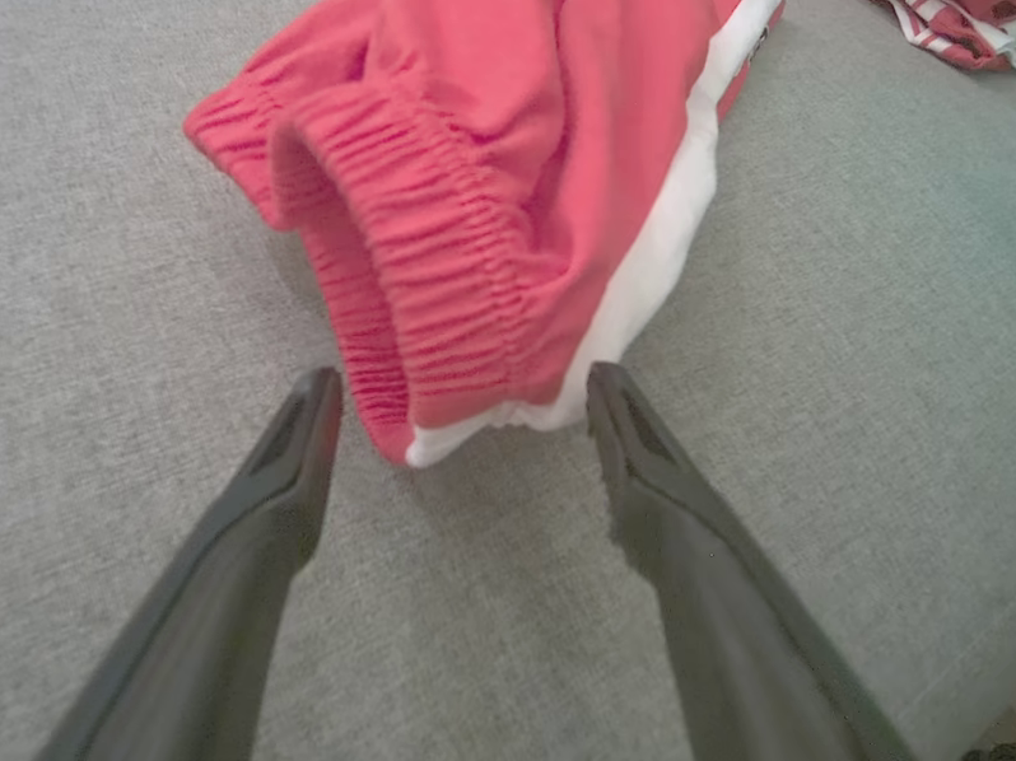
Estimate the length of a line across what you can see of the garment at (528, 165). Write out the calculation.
Physical size ≈ 10.3 cm
Endpoints: (298, 16), (683, 266)
Size in pixels = √((683 − 298)² + (266 − 16)²) = 459 px
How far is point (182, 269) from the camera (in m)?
0.147
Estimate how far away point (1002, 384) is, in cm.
19.0
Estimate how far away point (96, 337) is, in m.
0.133
